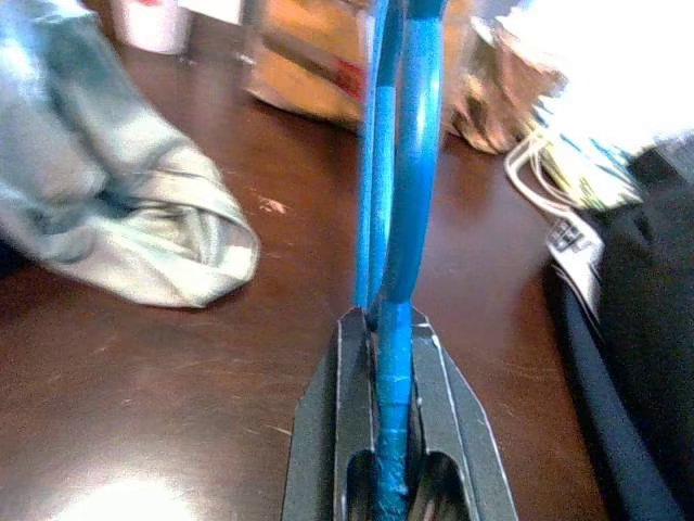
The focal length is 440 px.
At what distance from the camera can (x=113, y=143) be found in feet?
0.685

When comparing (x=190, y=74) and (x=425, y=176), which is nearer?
(x=425, y=176)

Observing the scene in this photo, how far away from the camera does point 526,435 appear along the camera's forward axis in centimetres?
20.4

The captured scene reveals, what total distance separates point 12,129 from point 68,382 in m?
0.098

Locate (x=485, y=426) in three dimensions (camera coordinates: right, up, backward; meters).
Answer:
(0.022, -0.027, -0.071)

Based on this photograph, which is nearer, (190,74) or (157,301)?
(157,301)

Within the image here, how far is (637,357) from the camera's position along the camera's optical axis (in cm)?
23.5

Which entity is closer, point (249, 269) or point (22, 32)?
point (22, 32)

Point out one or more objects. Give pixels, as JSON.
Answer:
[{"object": "blue hanger", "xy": [398, 175]}]

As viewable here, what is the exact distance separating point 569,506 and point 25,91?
0.886ft

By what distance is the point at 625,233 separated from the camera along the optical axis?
275mm

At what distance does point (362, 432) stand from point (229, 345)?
0.141m

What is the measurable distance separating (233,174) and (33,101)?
0.157 m

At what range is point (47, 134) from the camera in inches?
6.85

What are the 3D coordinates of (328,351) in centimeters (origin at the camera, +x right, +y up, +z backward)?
(-0.4, -1.8, -8.6)

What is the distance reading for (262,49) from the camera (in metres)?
0.428

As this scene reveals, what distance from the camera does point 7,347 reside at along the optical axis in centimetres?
17.1

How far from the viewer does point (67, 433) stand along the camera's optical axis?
6.00 inches
